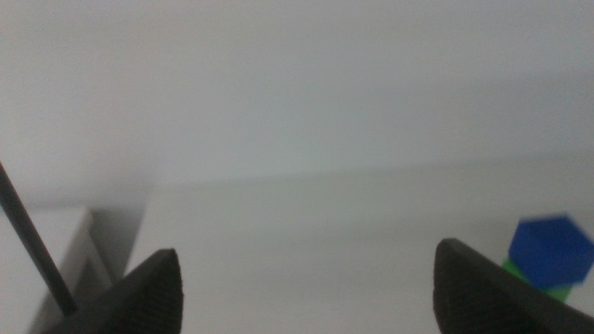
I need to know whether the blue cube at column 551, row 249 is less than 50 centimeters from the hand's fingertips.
Yes.

